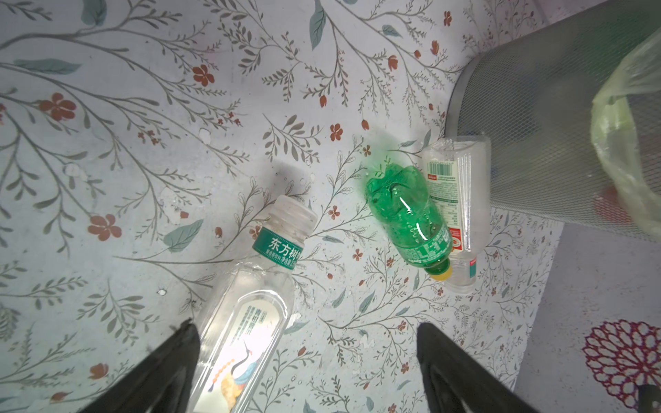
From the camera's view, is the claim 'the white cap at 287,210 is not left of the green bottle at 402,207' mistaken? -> yes
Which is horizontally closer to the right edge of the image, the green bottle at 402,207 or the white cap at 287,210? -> the green bottle
